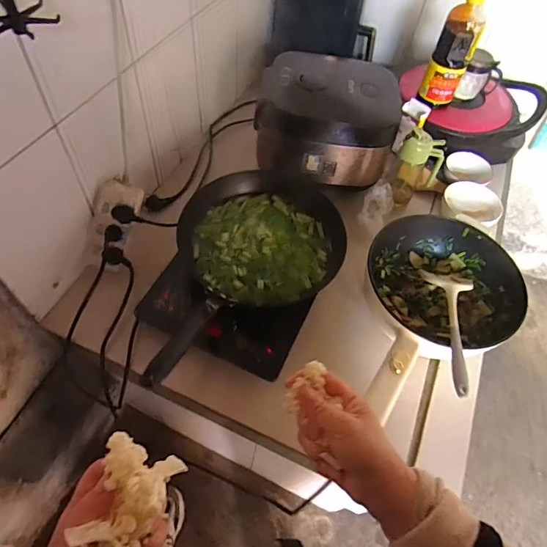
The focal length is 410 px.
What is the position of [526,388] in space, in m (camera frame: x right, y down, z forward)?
(0.886, 0.402, 1.440)

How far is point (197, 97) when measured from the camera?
0.973 meters

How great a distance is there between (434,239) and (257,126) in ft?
1.424

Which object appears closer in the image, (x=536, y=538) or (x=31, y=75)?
(x=31, y=75)

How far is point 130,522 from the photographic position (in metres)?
0.311

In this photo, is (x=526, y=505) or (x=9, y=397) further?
(x=526, y=505)

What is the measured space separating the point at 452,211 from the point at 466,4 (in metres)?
0.426

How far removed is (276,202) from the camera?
0.828 meters

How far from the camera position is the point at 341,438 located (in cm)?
37.6

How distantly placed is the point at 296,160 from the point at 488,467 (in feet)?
3.723

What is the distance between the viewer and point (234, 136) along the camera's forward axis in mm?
1062

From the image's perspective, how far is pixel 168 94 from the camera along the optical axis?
859 millimetres

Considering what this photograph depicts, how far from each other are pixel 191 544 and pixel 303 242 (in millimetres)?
948

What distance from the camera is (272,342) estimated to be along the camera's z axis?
73.0cm

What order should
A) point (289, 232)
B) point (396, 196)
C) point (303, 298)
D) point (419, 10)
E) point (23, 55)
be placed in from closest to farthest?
point (23, 55)
point (303, 298)
point (289, 232)
point (396, 196)
point (419, 10)

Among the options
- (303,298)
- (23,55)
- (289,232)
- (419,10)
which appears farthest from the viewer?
(419,10)

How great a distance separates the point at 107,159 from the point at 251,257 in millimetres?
308

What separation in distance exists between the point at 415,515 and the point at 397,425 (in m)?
0.407

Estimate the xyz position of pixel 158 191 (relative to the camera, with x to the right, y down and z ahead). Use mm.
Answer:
(-270, -191, 961)

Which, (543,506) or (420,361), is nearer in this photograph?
(420,361)

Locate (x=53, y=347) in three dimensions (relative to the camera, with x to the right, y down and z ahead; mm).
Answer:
(-434, 146, 811)

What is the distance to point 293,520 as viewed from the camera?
117.1 centimetres

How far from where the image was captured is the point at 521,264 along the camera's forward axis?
5.423 feet
